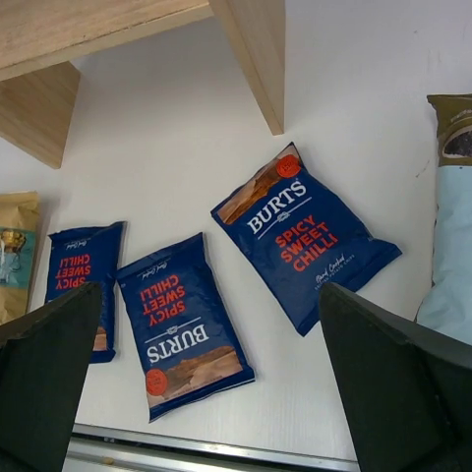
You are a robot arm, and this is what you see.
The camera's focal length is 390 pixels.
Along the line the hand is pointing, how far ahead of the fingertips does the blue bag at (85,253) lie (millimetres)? 257 mm
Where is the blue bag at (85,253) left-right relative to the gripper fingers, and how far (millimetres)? 178 mm to the left
